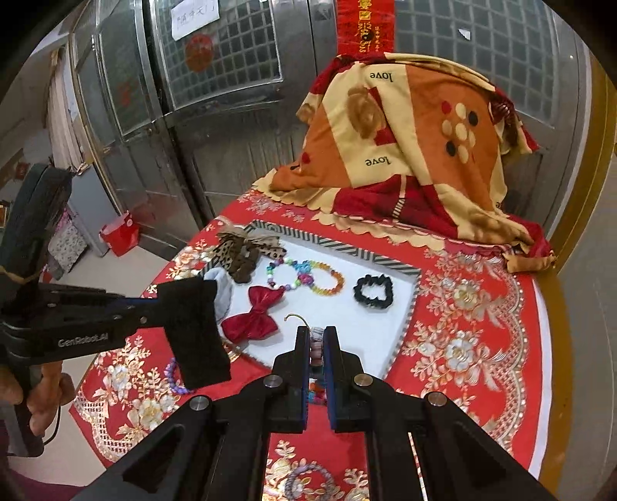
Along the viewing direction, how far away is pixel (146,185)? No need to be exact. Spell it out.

Fifty-four inches.

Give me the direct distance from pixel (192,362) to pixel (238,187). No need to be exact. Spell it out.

Forty inches.

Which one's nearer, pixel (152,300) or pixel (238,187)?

Pixel (152,300).

